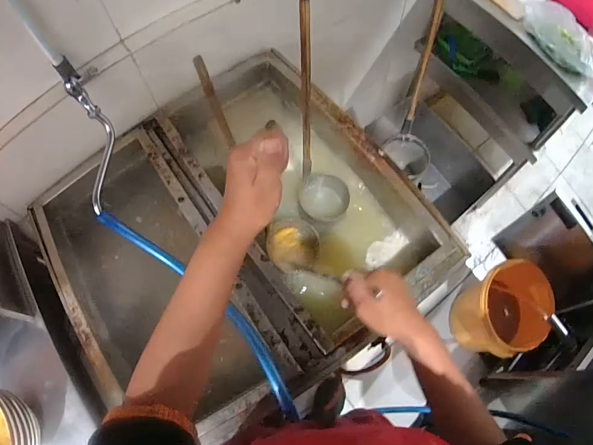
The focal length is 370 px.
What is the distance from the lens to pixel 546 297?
110.1cm

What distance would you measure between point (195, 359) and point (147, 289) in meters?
0.381

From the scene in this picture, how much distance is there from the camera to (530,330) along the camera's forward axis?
1.063 metres

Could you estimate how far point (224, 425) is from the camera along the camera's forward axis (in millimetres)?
514

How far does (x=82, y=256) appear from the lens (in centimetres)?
66.7

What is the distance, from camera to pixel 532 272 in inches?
48.42

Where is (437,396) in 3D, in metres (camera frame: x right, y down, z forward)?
(0.162, 0.190, 0.363)

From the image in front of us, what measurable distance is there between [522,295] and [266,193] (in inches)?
50.41

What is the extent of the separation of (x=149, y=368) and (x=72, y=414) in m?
0.349

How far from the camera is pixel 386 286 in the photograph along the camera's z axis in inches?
16.11

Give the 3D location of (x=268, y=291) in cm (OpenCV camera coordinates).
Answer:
(-4.3, 11.1, 59.0)

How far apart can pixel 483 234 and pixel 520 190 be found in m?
0.399

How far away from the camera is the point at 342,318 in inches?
22.34

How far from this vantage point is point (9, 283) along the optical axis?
0.632 meters

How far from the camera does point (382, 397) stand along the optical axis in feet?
4.079

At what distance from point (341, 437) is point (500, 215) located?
157.5cm

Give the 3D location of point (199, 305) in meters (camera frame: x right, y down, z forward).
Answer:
(-0.090, 0.078, 0.336)
